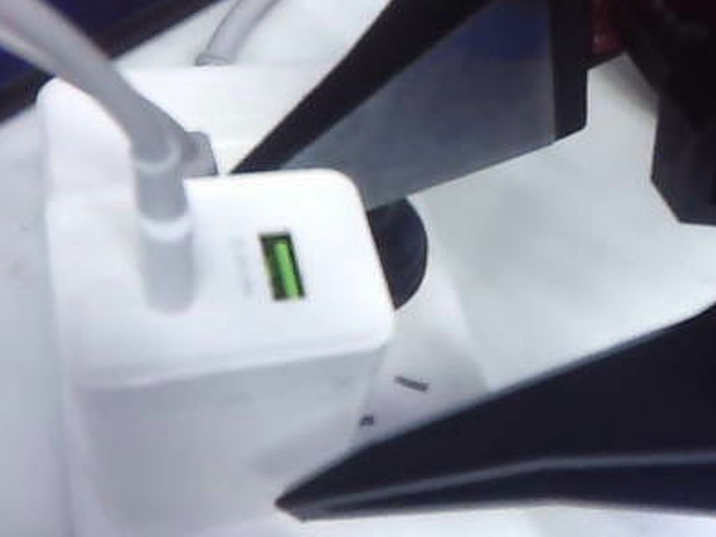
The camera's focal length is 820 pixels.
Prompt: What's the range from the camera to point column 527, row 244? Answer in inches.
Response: 9.8 in

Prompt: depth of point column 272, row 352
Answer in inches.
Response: 4.3 in

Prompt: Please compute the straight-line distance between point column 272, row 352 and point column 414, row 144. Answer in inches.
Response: 2.1 in

